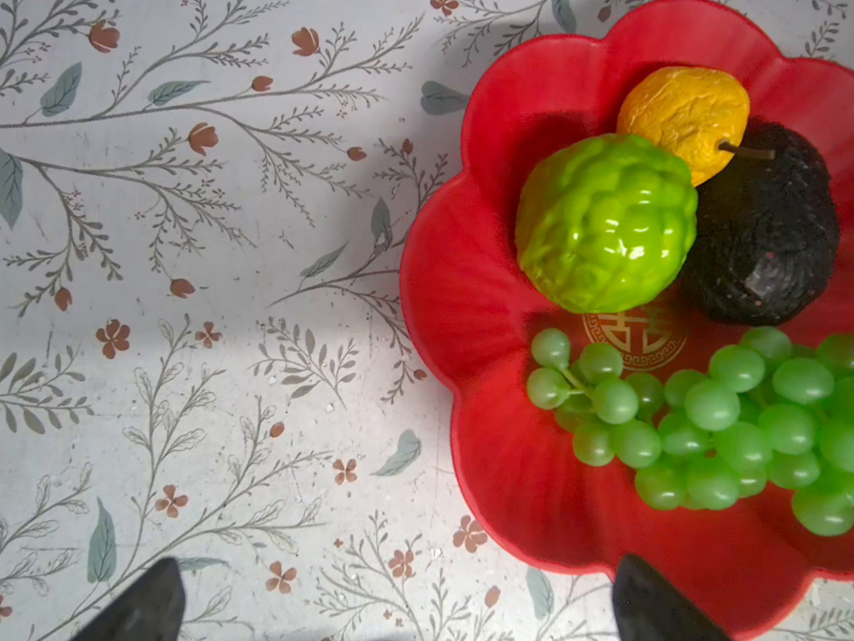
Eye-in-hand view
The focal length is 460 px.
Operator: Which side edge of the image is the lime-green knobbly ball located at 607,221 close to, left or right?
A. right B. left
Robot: A
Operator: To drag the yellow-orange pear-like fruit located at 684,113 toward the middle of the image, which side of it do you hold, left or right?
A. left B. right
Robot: A
